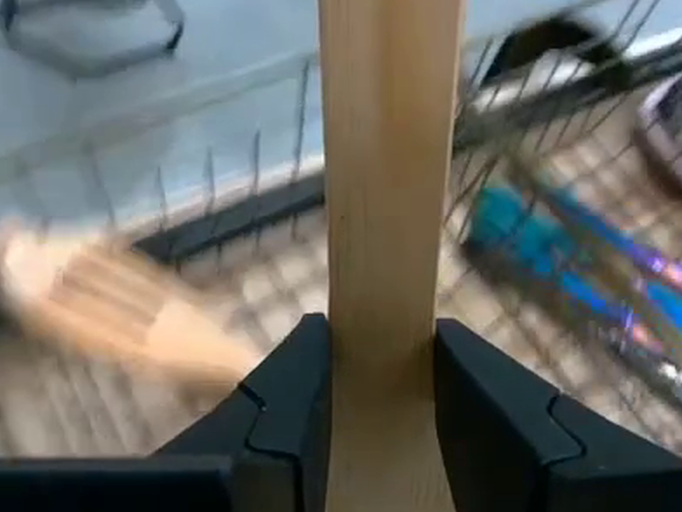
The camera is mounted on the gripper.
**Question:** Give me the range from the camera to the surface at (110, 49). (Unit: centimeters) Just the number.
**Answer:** 153.4

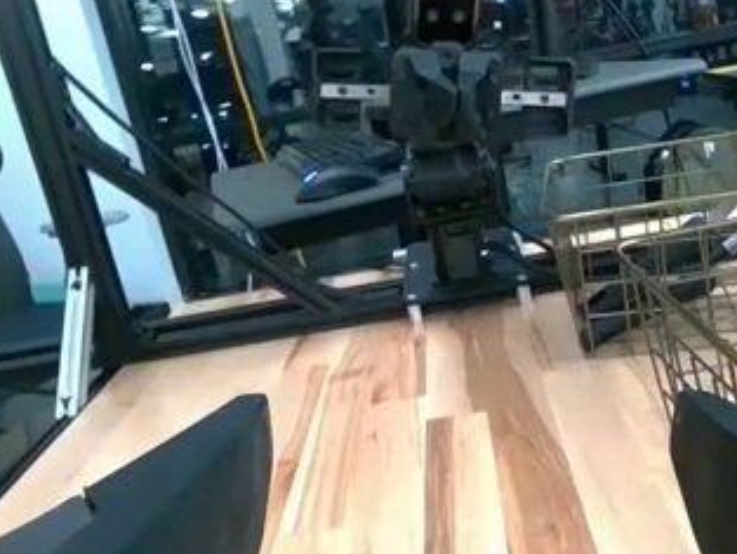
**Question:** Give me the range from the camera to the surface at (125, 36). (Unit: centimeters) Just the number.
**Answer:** 374.3

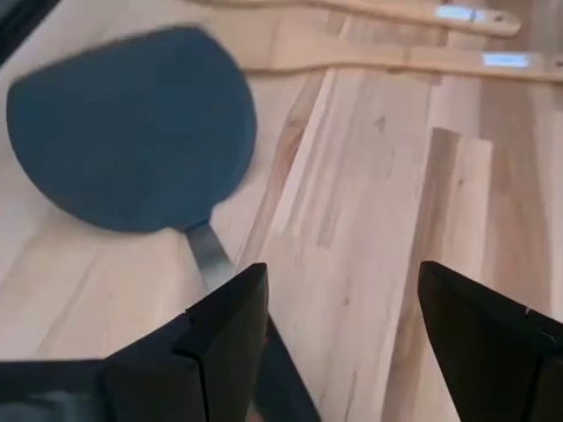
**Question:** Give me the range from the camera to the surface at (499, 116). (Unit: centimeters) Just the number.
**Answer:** 27.0

